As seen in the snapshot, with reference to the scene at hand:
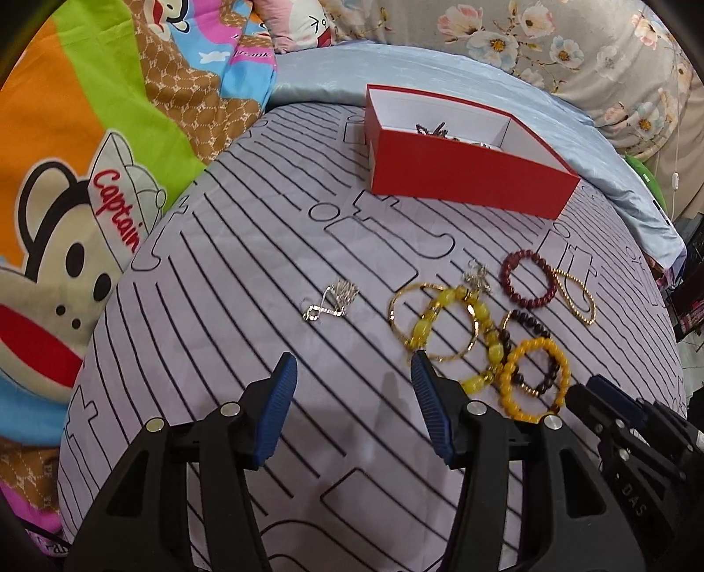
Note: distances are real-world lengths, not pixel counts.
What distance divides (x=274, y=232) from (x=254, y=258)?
0.090 ft

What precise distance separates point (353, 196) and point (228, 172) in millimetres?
139

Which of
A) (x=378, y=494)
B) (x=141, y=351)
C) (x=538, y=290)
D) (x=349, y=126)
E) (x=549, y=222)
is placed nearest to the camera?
(x=378, y=494)

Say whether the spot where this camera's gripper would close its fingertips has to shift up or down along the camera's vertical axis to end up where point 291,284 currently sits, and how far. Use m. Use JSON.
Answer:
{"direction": "up", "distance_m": 0.036}

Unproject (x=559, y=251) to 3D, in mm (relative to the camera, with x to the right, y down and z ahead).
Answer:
(215, -35, 219)

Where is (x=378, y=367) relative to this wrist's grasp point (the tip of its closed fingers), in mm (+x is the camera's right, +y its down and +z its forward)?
(16, 13, 21)

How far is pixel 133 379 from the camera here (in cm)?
12.7

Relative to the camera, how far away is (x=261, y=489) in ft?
0.348

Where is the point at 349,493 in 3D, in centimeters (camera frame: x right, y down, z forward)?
(-0.1, 10.7, 10.9)

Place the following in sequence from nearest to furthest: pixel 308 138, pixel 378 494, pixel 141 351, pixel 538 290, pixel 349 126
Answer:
pixel 378 494
pixel 141 351
pixel 538 290
pixel 308 138
pixel 349 126

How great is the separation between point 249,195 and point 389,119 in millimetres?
238

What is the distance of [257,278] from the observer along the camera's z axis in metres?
0.179

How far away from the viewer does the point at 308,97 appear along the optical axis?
0.372 meters

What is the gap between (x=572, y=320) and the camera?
176mm

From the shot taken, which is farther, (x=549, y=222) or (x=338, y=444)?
(x=549, y=222)

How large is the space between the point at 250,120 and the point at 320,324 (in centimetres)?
36.4

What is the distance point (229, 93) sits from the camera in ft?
1.098

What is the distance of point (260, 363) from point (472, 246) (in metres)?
0.185

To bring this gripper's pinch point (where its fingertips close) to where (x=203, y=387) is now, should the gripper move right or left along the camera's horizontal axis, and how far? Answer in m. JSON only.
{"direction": "left", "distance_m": 0.087}

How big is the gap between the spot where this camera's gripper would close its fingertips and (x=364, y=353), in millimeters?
27

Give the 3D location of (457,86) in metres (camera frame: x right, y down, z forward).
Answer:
(0.241, -0.456, 0.462)

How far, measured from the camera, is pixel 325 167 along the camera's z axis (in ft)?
0.853

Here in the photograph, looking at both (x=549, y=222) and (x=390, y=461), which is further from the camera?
(x=549, y=222)

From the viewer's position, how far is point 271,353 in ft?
0.498

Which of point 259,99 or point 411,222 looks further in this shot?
point 259,99

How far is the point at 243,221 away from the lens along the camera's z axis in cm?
20.7

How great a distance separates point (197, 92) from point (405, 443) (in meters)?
0.475
